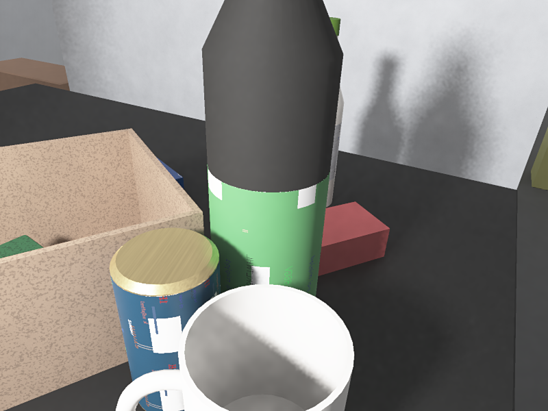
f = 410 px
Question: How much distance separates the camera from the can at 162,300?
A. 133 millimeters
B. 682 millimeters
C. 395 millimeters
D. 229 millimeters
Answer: D

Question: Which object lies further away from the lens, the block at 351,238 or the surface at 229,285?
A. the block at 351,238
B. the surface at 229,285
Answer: A

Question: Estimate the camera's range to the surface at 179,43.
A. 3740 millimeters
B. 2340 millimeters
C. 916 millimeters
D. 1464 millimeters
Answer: C

